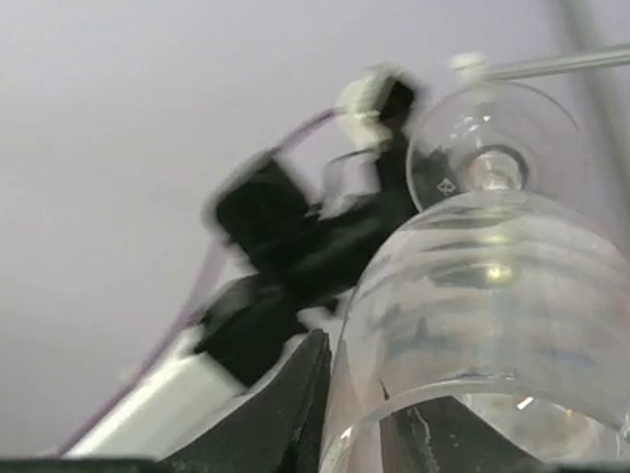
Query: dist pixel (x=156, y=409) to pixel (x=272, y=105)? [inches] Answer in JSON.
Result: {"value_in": 18.3}
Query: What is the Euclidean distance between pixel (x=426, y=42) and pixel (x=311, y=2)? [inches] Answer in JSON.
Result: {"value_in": 6.4}
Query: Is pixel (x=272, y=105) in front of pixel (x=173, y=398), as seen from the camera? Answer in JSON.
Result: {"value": false}
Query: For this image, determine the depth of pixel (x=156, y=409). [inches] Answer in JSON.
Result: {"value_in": 19.5}
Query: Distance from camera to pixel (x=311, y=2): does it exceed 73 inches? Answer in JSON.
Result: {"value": false}
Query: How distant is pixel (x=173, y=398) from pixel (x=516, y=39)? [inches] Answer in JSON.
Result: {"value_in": 27.3}
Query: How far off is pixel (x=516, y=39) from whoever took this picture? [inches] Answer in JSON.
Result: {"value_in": 36.4}
